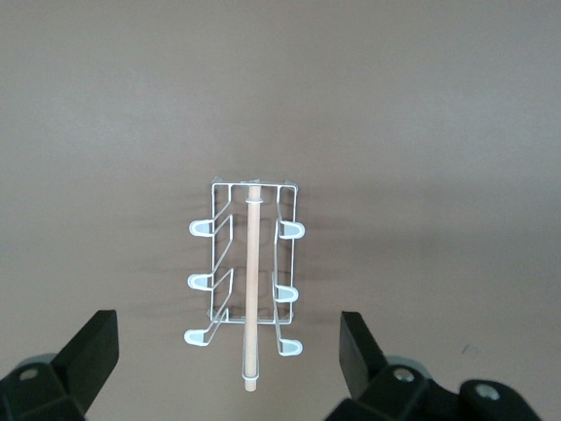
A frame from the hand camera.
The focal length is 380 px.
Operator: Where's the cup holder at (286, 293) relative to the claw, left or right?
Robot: right
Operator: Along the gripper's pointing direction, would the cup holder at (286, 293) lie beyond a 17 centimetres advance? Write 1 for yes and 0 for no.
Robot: 1
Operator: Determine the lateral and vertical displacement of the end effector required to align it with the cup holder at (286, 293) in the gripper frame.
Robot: right: 5.1 centimetres, down: 8.7 centimetres
